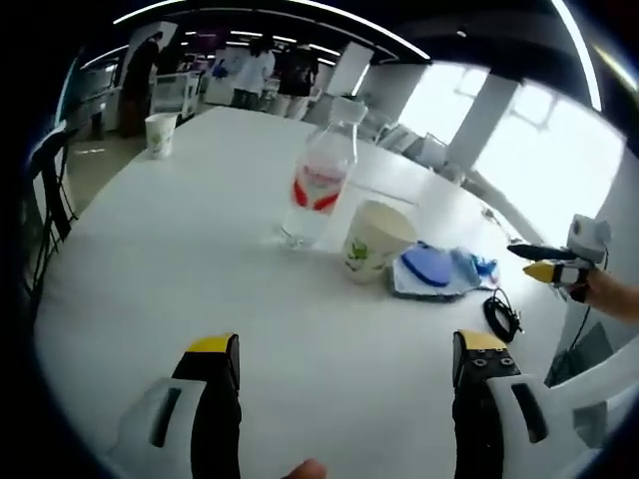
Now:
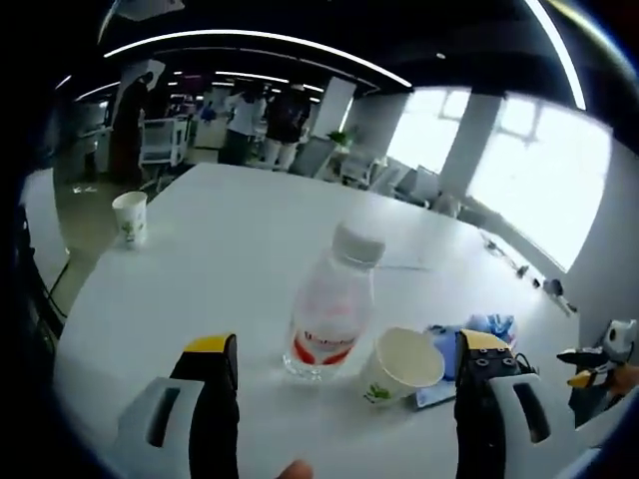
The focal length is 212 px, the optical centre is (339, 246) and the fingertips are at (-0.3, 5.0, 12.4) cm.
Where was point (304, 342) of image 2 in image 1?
[301, 180]
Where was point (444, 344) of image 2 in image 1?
[426, 254]
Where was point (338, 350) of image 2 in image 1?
[328, 191]
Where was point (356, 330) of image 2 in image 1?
[343, 172]
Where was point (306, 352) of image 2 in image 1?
[301, 192]
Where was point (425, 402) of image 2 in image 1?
[402, 289]
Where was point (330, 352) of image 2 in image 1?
[321, 191]
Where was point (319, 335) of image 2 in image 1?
[314, 169]
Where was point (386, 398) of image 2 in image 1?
[365, 259]
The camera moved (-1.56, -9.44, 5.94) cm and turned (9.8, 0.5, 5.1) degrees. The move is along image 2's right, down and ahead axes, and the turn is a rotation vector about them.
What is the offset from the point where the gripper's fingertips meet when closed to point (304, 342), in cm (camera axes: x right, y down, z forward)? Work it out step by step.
In image 1: (301, 180)
Lens distortion: too large to triangulate
Estimated depth ≈ 13.9 cm
Right of the camera ≈ -2.5 cm
Down from the camera ≈ 6.9 cm
From the fingertips = (right, down, depth) - fingertips = (-2.5, 6.9, 13.9) - (-0.3, 5.0, 12.4) = (-2.2, 1.9, 1.5) cm
If I closed now, would that point be between the fingertips? no
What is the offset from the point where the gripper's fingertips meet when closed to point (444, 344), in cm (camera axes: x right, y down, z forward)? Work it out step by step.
In image 1: (426, 254)
Lens distortion: too large to triangulate
Estimated depth ≈ 27.8 cm
Right of the camera ≈ 16.6 cm
Down from the camera ≈ 15.5 cm
From the fingertips = (right, down, depth) - fingertips = (16.6, 15.5, 27.8) - (-0.3, 5.0, 12.4) = (16.9, 10.5, 15.4) cm
If I closed now, would that point be between the fingertips? no
